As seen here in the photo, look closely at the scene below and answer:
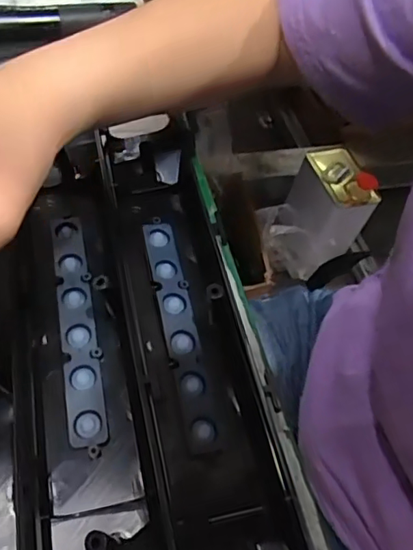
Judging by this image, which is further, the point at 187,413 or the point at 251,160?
the point at 251,160

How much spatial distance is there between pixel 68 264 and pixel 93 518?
12.5cm

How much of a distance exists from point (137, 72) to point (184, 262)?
108 mm

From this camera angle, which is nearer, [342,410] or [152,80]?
[152,80]

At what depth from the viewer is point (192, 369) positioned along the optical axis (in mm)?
263

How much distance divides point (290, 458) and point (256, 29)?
23.3 centimetres

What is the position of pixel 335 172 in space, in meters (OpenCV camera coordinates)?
(0.261, -0.214, 1.108)

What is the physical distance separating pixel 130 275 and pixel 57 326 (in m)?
0.050

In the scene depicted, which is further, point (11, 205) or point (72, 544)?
point (72, 544)

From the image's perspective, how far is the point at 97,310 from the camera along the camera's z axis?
0.886 feet

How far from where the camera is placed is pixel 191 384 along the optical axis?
259 mm

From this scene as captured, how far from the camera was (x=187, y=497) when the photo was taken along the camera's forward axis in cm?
23.1

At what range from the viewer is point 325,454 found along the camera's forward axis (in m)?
0.398

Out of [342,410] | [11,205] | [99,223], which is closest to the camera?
[11,205]

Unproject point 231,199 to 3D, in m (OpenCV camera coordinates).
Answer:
(0.050, -0.162, 1.125)

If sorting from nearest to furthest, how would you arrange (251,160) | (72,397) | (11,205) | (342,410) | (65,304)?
(11,205) → (72,397) → (65,304) → (342,410) → (251,160)

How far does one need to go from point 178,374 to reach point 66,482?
0.227ft

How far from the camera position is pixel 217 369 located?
0.871 feet

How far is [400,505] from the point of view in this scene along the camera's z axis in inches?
14.15

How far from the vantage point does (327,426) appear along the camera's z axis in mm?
398

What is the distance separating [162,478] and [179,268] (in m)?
0.109

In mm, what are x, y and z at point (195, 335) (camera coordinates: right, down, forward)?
(-6, 30, 273)

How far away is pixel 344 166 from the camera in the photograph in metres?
1.107
